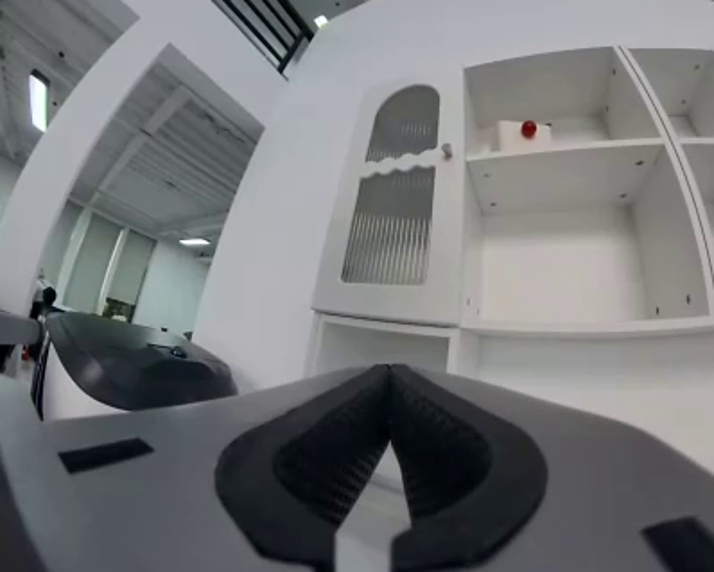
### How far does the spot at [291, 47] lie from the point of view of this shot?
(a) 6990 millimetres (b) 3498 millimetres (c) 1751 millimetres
(c) 1751 millimetres

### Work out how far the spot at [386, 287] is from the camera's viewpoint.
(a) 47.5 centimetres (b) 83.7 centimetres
(a) 47.5 centimetres

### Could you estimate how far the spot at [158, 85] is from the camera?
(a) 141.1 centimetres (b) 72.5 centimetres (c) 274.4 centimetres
(a) 141.1 centimetres

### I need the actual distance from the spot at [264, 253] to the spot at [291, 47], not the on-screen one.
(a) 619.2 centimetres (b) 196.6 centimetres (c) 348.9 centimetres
(b) 196.6 centimetres

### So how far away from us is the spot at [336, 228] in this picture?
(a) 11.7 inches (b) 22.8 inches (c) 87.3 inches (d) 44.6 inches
(b) 22.8 inches

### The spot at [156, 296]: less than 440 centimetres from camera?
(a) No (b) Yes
(a) No

